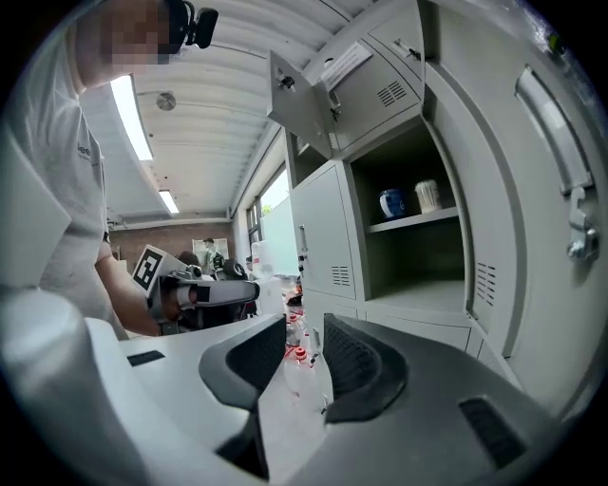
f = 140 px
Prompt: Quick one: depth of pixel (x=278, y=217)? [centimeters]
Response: That's 253.5 centimeters.

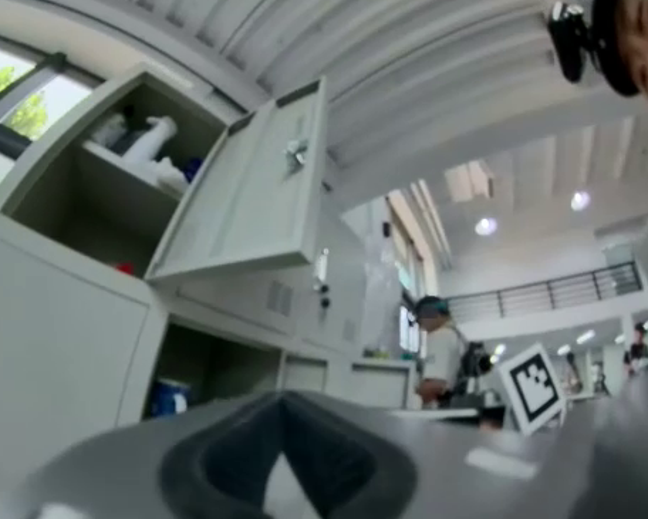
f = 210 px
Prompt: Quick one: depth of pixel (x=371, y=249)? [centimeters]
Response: That's 101.3 centimeters.

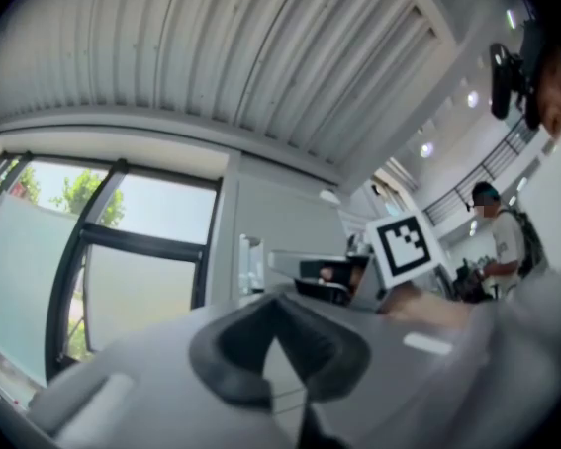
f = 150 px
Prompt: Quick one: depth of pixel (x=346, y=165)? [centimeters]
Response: That's 154.6 centimeters.

